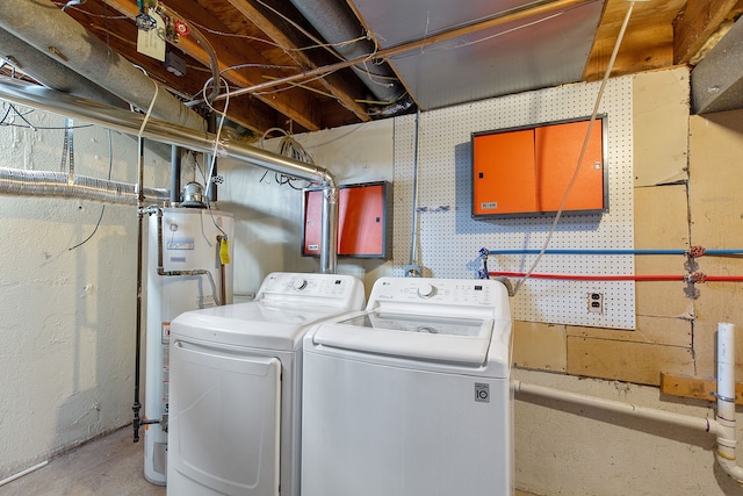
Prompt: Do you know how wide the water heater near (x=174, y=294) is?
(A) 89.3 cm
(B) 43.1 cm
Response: (B) 43.1 cm

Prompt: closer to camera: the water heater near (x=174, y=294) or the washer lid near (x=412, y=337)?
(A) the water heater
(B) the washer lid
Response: (B) the washer lid

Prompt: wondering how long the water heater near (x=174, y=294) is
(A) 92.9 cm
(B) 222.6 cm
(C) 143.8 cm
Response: (C) 143.8 cm

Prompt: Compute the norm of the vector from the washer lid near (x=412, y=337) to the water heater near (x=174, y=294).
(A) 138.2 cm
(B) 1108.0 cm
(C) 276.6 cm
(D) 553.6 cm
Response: (A) 138.2 cm

